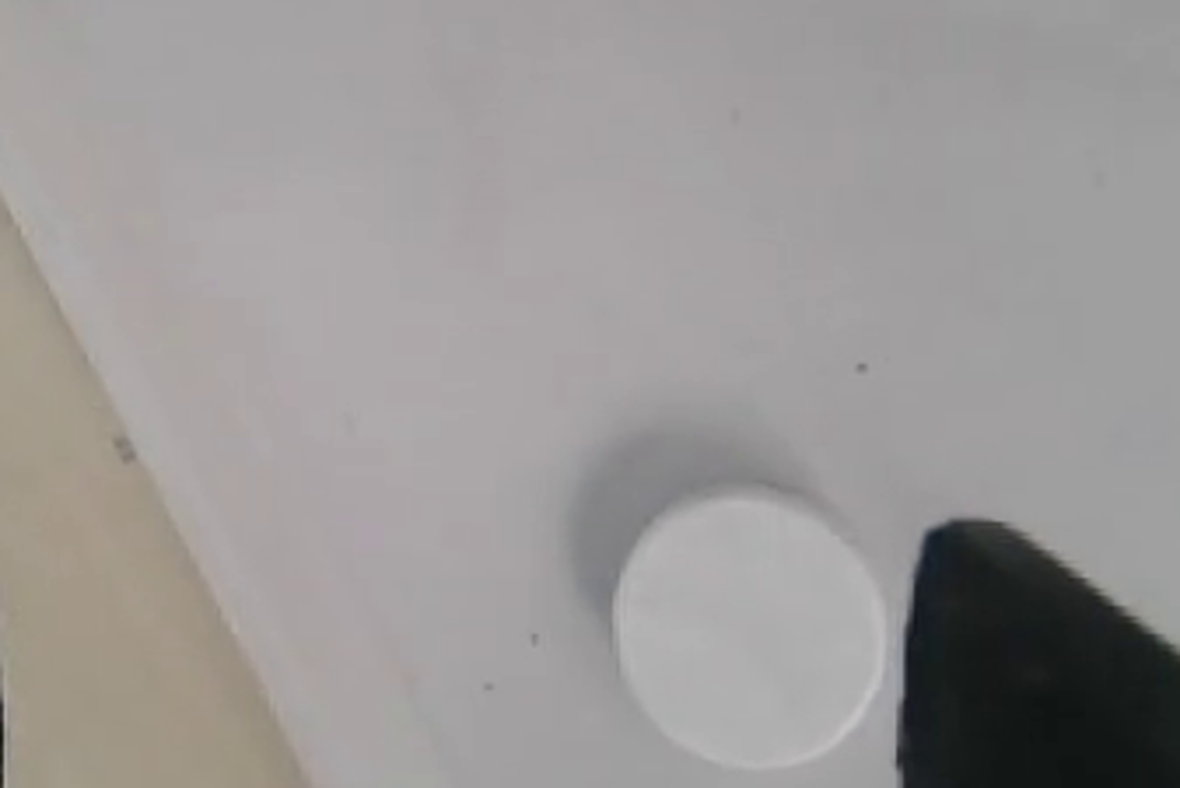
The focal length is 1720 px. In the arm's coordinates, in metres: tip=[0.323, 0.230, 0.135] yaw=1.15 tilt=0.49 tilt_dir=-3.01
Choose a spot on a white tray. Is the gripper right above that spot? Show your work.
White tray: pixel (376, 103)
Where the gripper would land: (700, 439)
Offset right in the image ≈ -0.058 m
Offset up in the image ≈ 0.056 m
Image right, in the arm's axes = (cos(yaw), sin(yaw)) = (cos(1.15), sin(1.15)) = (0.408, 0.913)
Image up, in the arm's axes = (-sin(yaw), cos(yaw)) = (-0.913, 0.408)
Move = offset right × image right + offset up × image up = -0.058 × (0.408, 0.913) + 0.056 × (-0.913, 0.408) = (-0.075, -0.030) m
Goal = tip + move = (0.323, 0.230) + (-0.075, -0.030) = (0.248, 0.200) m
Length of the move = √((-0.075)² + (-0.030)²) = 0.081 m
Lined up (within 0.02 m)? 0.081 ≥ 0.02, so no
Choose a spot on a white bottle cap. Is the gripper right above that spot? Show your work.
White bottle cap: pixel (754, 628)
Where the gripper would land: (700, 439)
Offset right in the image ≈ 0.009 m
Offset up in the image ≈ -0.028 m
Image right, in the arm's axes = (cos(yaw), sin(yaw)) = (cos(1.15), sin(1.15)) = (0.408, 0.913)
Image up, in the arm's axes = (-sin(yaw), cos(yaw)) = (-0.913, 0.408)
Move = offset right × image right + offset up × image up = 0.009 × (0.408, 0.913) + (-0.028) × (-0.913, 0.408) = (0.029, -0.003) m
Goal = tip + move = (0.323, 0.230) + (0.029, -0.003) = (0.352, 0.227) m
Length of the move = √(0.029² + (-0.003)²) = 0.029 m
Lined up (within 0.02 m)? 0.029 ≥ 0.02, so no
